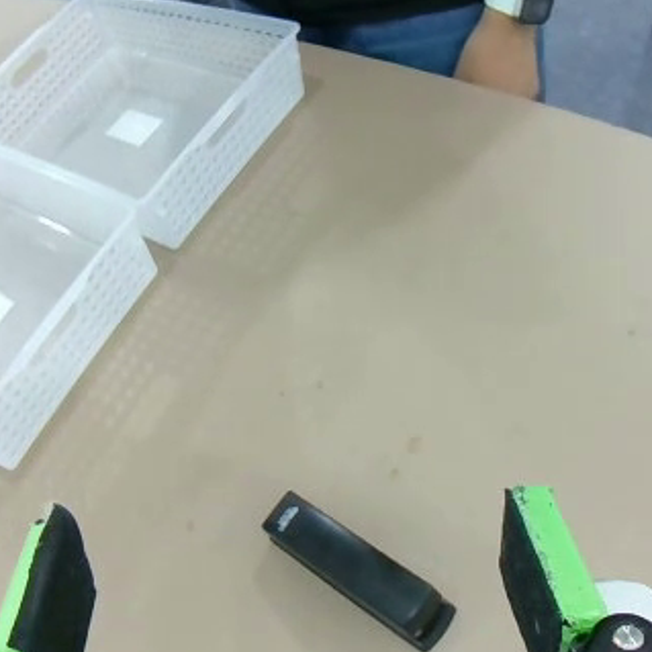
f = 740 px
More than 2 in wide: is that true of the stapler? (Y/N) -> N
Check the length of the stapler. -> Physically, the stapler is about 4.7 in in length.
